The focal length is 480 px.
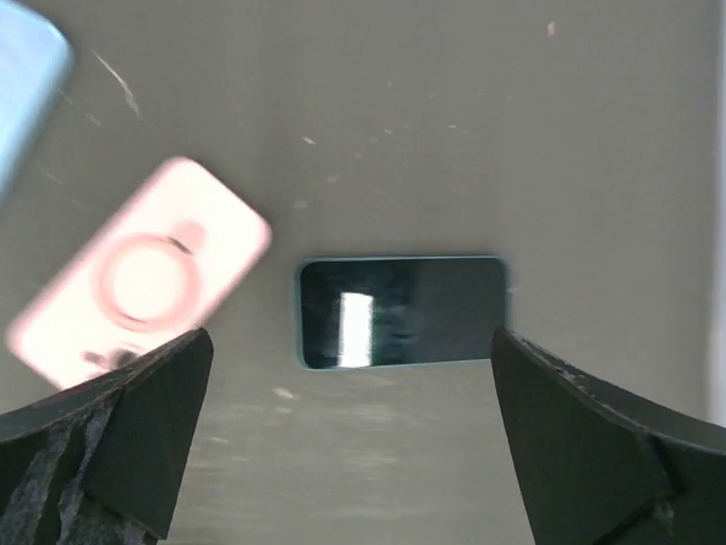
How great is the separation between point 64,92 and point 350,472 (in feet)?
0.97

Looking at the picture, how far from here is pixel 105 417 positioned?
87mm

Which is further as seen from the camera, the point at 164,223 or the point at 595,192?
the point at 595,192

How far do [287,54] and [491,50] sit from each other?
14.4cm

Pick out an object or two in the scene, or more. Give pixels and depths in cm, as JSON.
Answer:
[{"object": "pink case", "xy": [144, 277], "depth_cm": 28.2}]

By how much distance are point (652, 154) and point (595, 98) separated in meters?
0.06

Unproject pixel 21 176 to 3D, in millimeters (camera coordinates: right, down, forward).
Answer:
(-201, -56, 279)

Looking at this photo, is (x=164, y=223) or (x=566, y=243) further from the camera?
(x=566, y=243)

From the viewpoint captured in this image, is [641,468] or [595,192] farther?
[595,192]

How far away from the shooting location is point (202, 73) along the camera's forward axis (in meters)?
0.30

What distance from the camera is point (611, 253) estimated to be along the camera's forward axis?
0.35 m

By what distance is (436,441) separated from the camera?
0.33 metres

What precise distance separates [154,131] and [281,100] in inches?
3.18

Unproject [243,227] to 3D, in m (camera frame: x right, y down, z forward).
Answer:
(-0.073, -0.027, 0.294)

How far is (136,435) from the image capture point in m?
0.10

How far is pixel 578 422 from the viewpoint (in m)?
0.09

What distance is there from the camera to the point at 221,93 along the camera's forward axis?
301 mm

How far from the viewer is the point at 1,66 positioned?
0.897 ft
